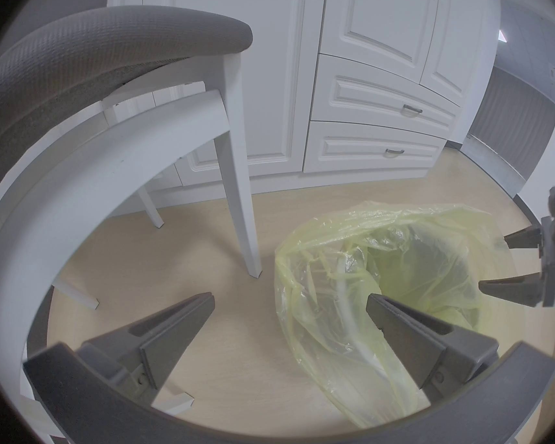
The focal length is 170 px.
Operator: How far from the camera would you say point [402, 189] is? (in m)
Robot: 0.666 m
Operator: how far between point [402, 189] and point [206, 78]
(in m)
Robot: 0.859 m
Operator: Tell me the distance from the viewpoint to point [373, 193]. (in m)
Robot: 0.634 m
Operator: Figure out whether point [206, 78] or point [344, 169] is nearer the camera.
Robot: point [206, 78]
